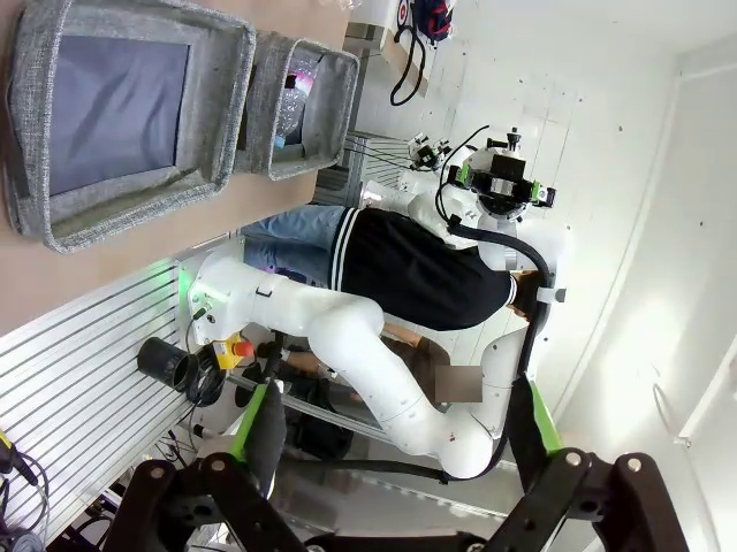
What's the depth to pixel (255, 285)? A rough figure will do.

Approx. 0.83 m.

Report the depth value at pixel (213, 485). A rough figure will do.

Approx. 0.09 m.

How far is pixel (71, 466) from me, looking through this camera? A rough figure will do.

Approx. 0.57 m.

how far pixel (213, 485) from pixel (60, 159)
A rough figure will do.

Approx. 0.38 m.

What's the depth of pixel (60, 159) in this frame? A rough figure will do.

Approx. 0.31 m.

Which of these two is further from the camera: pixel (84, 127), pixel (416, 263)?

Pixel (416, 263).

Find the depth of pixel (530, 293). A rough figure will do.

Approx. 0.78 m.

